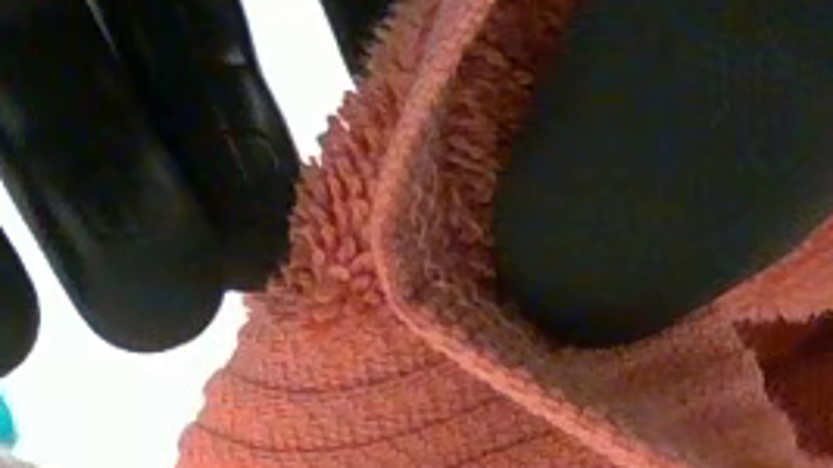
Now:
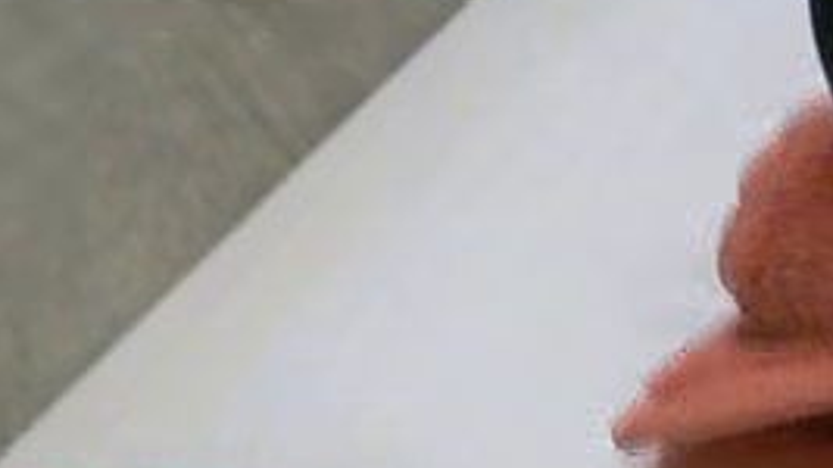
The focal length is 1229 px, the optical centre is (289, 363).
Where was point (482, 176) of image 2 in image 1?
[284, 69]
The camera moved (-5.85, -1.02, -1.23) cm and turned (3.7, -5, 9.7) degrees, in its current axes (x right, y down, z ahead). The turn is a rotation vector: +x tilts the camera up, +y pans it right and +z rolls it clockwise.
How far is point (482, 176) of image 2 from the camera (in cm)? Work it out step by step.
In image 1: (284, 69)
Lens distortion: small
Without the rotation = (284, 69) rotated by (-3.7, 5, -9.7) degrees = (348, 147)
Shift in x = 348 - 482 = -134 px
Pixels from centre = 348 - 289 = 59 px
Depth = (focal length * move right - pixels from centre * move ahead) / shift = (1229 * (-5.85) - 59 * (-1.23)) / (-134) = (-7189.65 - (-72.57)) / (-134) = -7117.08 / (-134) = 53.1 cm
